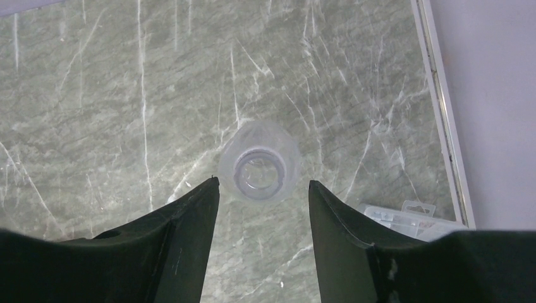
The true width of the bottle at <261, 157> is 10 centimetres.
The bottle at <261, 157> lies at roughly 36 centimetres from the camera.
